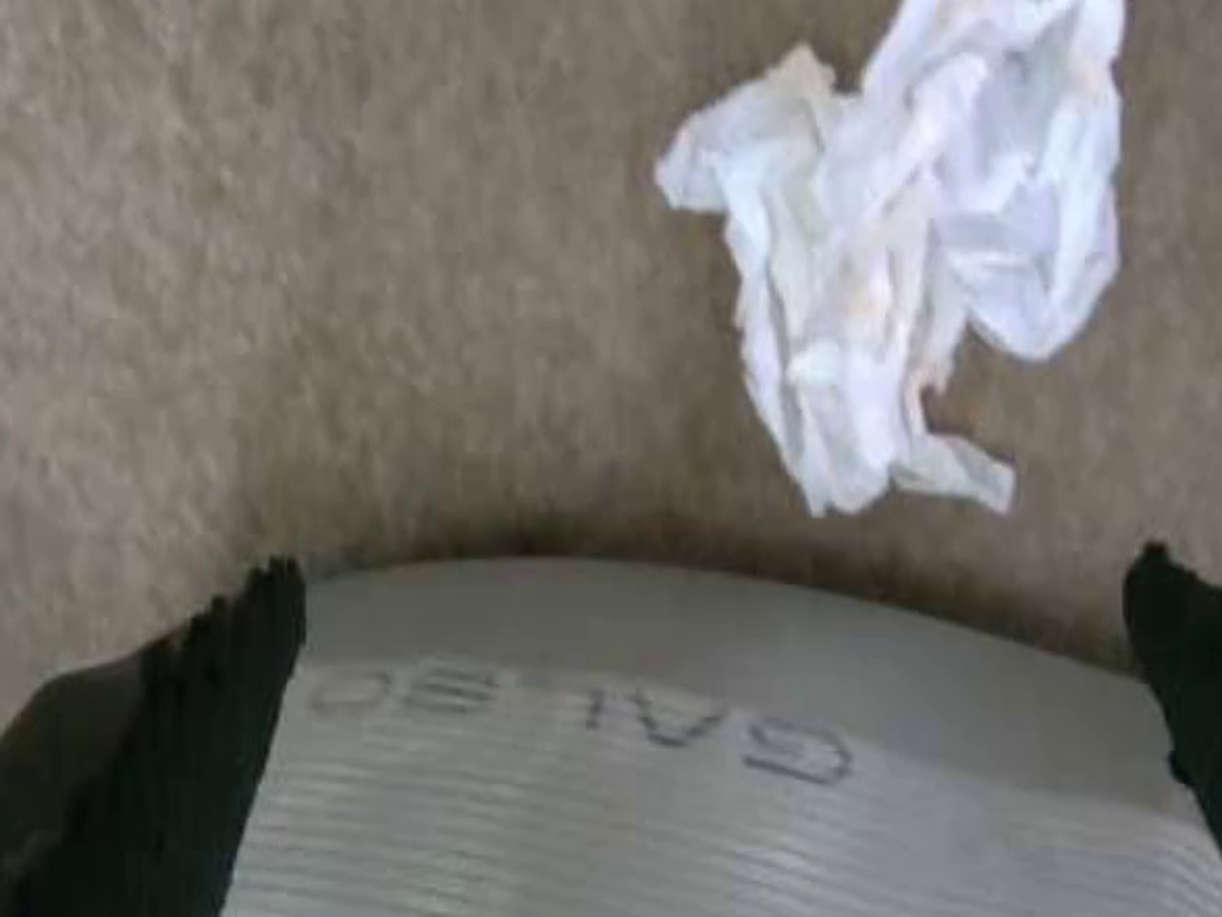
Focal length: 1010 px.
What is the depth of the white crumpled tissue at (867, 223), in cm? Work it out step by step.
Real span ≈ 8.2 cm
Endpoints: (724, 220), (1119, 230)
Apparent span = √((1119 − 724)² + (230 − 220)²) = 395 px
Depth = focal length × real span / apparent span = 1010 × 8.2 / 395 = 21.0 cm
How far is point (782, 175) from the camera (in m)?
0.21
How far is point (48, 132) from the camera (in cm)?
27.6
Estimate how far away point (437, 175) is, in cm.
25.0
